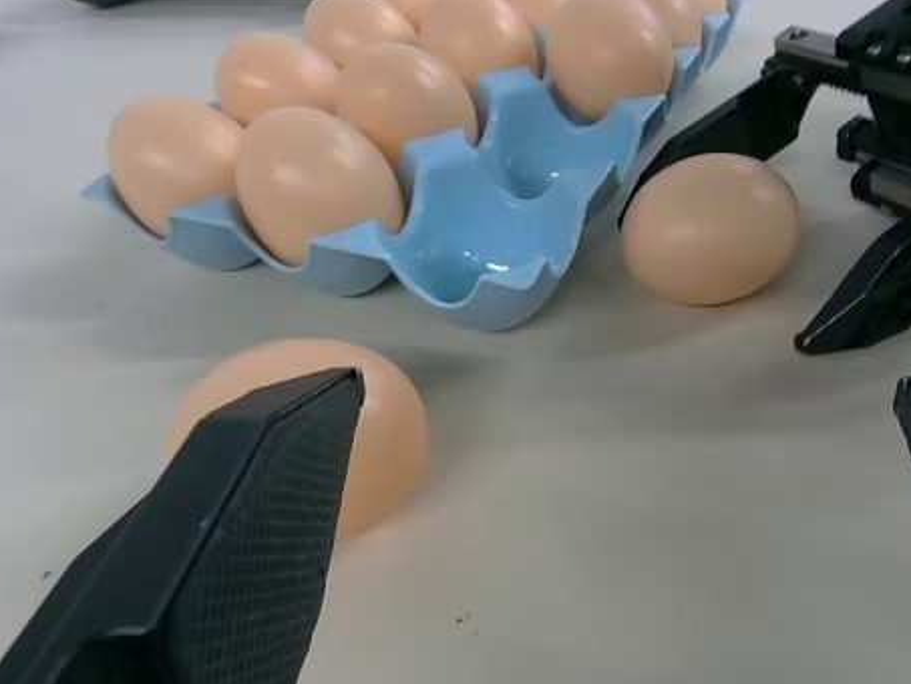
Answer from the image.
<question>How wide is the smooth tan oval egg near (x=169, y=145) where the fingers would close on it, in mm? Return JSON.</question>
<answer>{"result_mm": 39}</answer>
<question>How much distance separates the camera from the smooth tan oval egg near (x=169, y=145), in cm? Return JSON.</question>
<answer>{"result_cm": 23.1}</answer>
